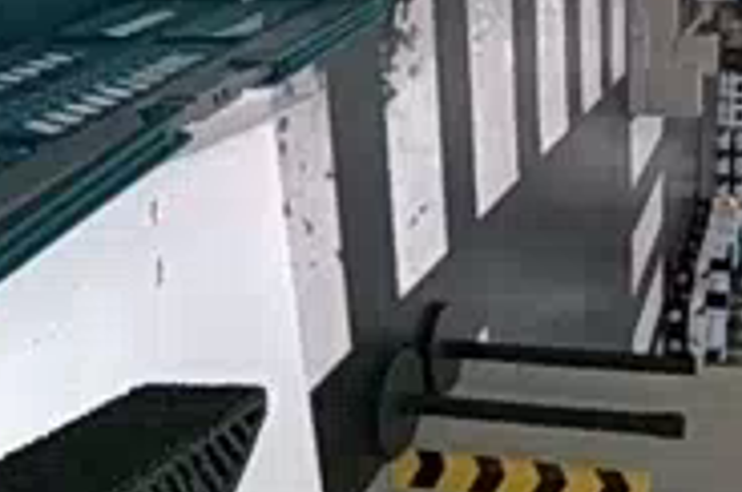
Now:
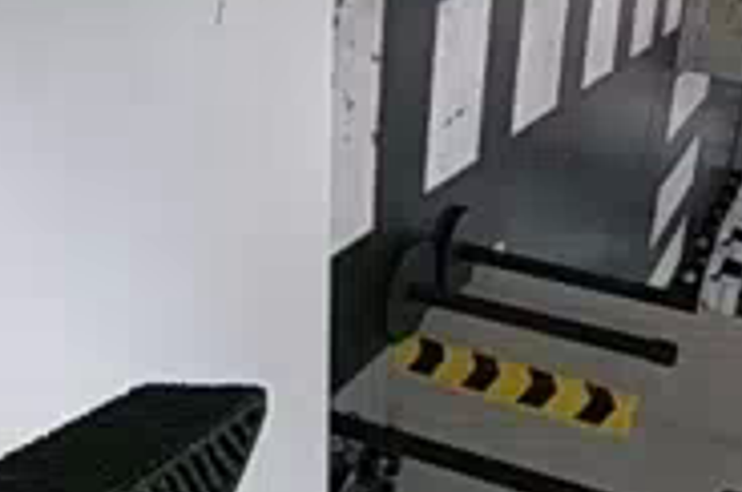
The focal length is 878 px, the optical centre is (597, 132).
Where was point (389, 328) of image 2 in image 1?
[383, 446]
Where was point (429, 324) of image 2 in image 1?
[424, 434]
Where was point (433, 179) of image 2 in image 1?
[406, 282]
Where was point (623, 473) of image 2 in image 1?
out of view
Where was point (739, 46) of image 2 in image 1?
[688, 79]
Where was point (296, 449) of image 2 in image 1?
out of view
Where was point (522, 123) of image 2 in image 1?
[487, 203]
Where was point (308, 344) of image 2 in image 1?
out of view
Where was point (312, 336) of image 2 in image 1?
out of view
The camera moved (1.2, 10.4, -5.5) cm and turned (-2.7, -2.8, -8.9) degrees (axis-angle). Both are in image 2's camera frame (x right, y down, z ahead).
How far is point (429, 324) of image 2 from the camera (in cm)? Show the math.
Same point in image 1: (424, 434)
Lens distortion: small
With the camera's turn undone = (424, 434) rotated by (2.7, 2.8, 8.9) degrees = (430, 360)
Disparity in y = 360 − 324 = 36 px
Pixels from centre = 360 − 132 = 228 px
Depth = (focal length × move down − pixels from centre × move ahead) / disparity = (878 × 10.4 − 228 × (-5.5)) / 36 = (9131.2 − (-1254)) / 36 = 10385.2 / 36 = 288.5 cm
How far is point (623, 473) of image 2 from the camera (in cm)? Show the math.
Same point in image 1: out of view, so can't triangulate
Depth by eye ≈ 266.3 cm
